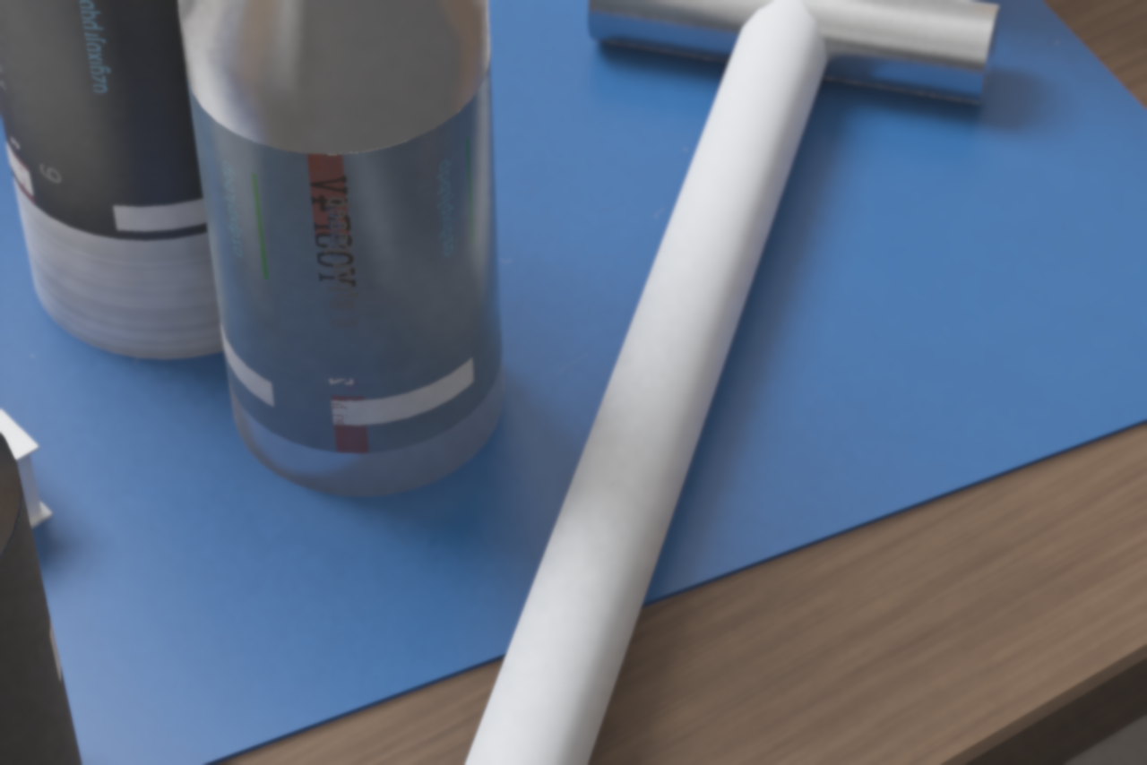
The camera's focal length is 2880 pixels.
Query: Is it more than 300 millimetres from the camera to the point at <1114, 520>? (Y/N)
Result: Y.
Query: What is the distance between the camera and the point at <35, 7>? (in mm) A rough figure will do. Just the number.
Result: 648
Query: camera to the point at <693, 17> distance pls
(in mm) A rough figure will do. Just the number.
Result: 785
